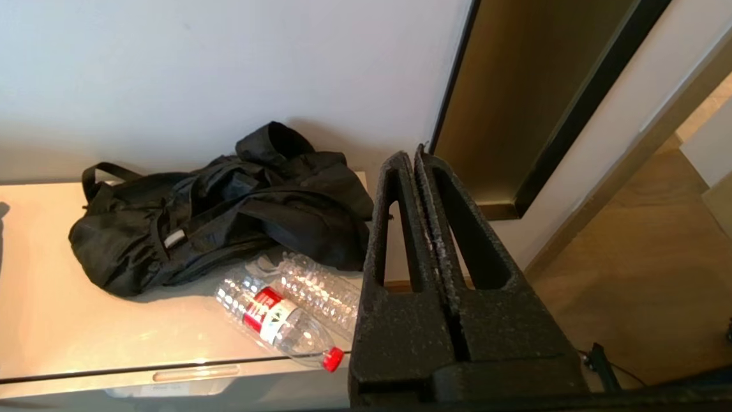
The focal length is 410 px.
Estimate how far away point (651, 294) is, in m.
1.639
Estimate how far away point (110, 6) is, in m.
0.507
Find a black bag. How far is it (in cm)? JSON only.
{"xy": [171, 224], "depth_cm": 63.8}
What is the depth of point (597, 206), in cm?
111.9
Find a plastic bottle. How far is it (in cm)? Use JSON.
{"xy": [277, 321], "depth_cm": 57.7}
